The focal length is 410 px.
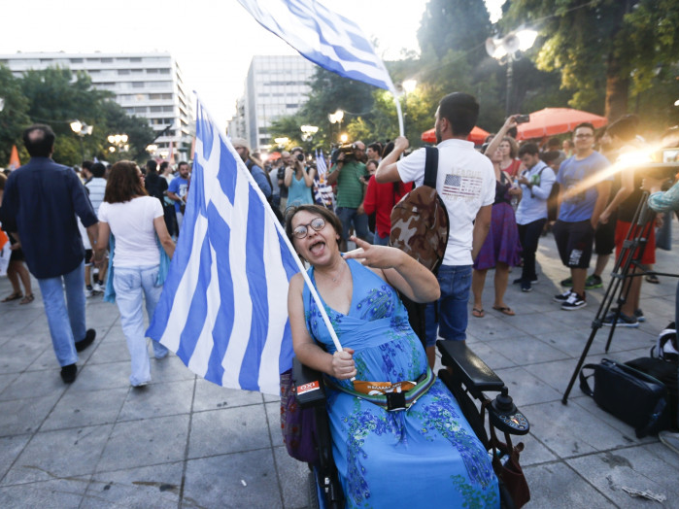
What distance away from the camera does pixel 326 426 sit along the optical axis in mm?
1710

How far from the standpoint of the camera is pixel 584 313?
4826 mm

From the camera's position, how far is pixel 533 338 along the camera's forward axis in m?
4.16

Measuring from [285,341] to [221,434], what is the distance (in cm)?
103

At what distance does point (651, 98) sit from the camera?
15870mm

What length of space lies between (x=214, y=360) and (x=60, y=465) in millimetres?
1169

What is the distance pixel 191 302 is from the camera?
268 centimetres

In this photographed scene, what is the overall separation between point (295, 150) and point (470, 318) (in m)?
5.57

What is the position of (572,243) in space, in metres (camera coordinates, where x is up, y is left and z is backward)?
(0.13, -2.81, -4.90)

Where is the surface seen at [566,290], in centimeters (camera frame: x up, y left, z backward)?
(-50, -314, -562)

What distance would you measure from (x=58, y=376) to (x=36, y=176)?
70.9 inches

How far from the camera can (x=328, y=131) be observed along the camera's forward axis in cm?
4050

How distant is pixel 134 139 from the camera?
58.9 meters

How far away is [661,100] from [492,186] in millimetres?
17531

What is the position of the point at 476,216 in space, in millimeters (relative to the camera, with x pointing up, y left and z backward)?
(278, -991, -2942)

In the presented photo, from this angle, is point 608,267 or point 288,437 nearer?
point 288,437

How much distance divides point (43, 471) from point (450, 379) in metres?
2.54

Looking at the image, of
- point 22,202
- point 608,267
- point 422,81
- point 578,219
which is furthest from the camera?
point 422,81

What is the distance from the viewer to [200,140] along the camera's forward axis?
2.37m

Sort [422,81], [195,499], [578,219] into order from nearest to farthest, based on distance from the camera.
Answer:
1. [195,499]
2. [578,219]
3. [422,81]

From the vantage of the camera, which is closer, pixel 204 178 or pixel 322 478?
pixel 322 478

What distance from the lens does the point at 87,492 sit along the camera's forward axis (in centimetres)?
235
